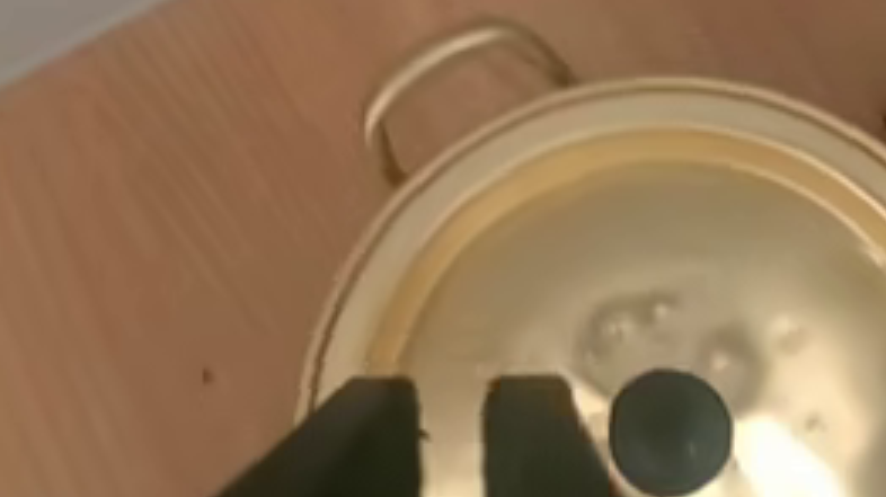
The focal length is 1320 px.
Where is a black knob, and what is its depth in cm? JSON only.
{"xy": [667, 414], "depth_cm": 27.7}
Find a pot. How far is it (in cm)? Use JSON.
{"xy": [779, 329], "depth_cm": 30.7}
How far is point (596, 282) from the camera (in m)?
0.314
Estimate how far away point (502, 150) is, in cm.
32.1
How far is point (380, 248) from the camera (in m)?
0.317
